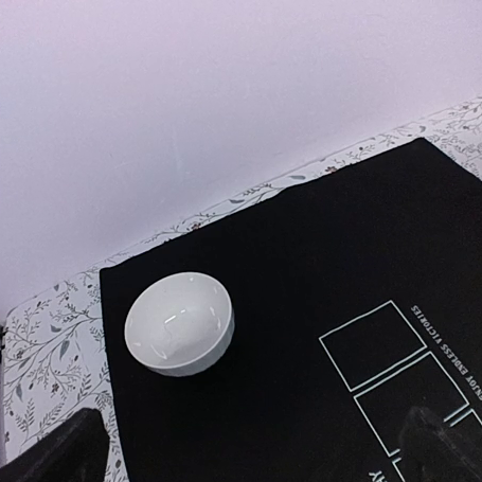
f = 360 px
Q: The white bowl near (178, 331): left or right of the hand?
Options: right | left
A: left
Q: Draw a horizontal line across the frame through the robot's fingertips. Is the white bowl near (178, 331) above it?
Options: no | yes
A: yes
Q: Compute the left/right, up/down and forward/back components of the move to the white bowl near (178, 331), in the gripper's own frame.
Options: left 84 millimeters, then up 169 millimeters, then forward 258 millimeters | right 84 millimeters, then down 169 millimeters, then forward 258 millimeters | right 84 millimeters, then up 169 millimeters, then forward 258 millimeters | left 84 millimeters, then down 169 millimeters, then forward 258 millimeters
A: left 84 millimeters, then down 169 millimeters, then forward 258 millimeters
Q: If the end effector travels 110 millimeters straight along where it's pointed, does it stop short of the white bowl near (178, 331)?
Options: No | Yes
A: Yes
